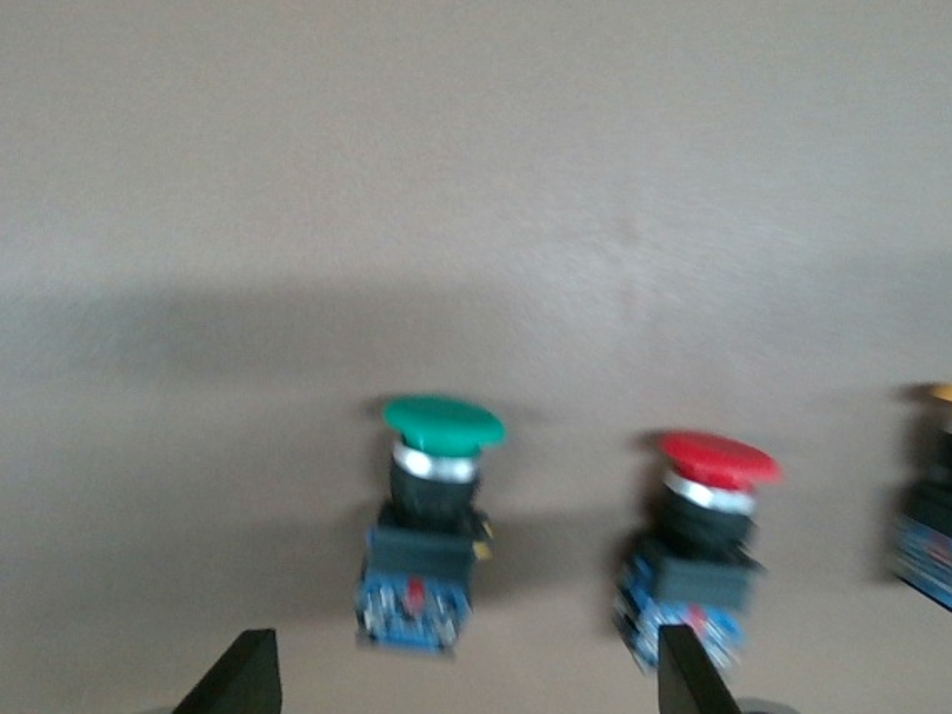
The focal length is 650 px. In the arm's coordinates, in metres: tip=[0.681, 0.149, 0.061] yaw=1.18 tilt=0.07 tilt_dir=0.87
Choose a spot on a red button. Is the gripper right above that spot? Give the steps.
Red button: pixel (702, 548)
Where the gripper would land: (466, 575)
Offset right in the picture ≈ 0.077 m
Offset up in the picture ≈ 0.004 m
Picture right, in the arm's axes = (cos(yaw), sin(yaw)) = (cos(1.18), sin(1.18)) = (0.381, 0.925)
Picture up, in the arm's axes = (-sin(yaw), cos(yaw)) = (-0.925, 0.381)
Move = offset right * picture right + offset up * picture up = 0.077 * (0.381, 0.925) + 0.004 * (-0.925, 0.381) = (0.026, 0.073) m
New position = tip + move = (0.681, 0.149) + (0.026, 0.073) = (0.707, 0.222) m
Length of the move = sqrt(0.026^2 + 0.073^2) = 0.077 m
Lined up (within 0.02 m)? 0.077 >= 0.02, so no
